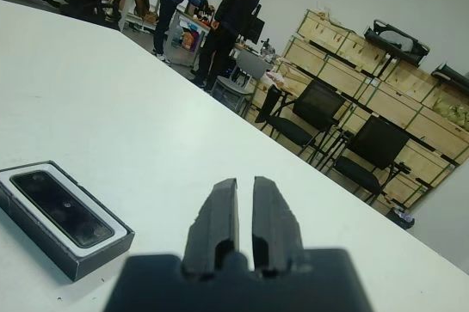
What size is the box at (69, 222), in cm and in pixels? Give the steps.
Actual span ≈ 10.8 cm
Edges: (14, 167), (108, 261)
Apparent span = √((108 − 14)² + (261 − 167)²) = 133 px
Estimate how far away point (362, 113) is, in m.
2.94
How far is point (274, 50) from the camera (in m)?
3.34
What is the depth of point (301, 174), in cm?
57.7
